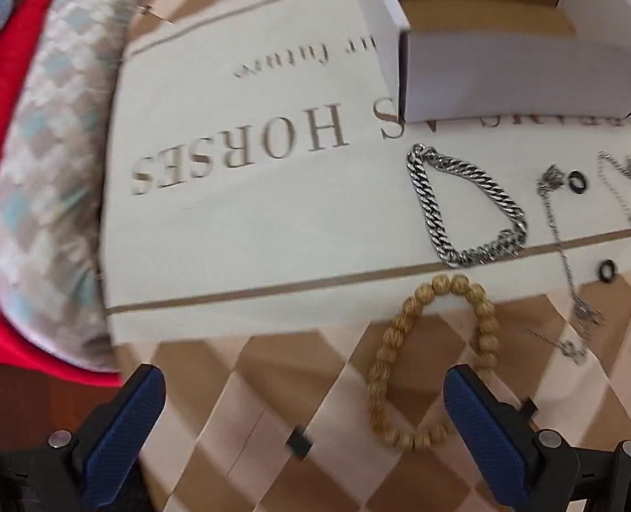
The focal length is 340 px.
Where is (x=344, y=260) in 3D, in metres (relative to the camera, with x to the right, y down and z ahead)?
(0.014, 0.002, 0.169)

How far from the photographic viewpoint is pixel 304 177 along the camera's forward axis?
181 millimetres

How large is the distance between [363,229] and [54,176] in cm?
28.0

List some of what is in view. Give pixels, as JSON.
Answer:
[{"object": "wooden bead bracelet", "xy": [434, 362]}]

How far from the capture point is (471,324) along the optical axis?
15.2cm

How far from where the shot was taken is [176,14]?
0.238m

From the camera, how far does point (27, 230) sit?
0.215 metres

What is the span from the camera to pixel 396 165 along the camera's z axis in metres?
0.173

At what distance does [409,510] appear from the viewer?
0.138 metres

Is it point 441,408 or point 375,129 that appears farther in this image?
point 375,129

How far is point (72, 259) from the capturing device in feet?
0.785

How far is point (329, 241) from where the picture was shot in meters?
0.172

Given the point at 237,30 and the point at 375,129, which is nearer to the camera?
the point at 375,129

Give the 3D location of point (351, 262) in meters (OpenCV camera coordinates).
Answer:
(0.018, 0.003, 0.168)

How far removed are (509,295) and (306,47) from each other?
19.6 cm

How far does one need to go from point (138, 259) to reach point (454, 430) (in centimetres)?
20.7

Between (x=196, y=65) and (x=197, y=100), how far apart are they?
0.038 m

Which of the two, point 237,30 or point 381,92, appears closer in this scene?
point 381,92
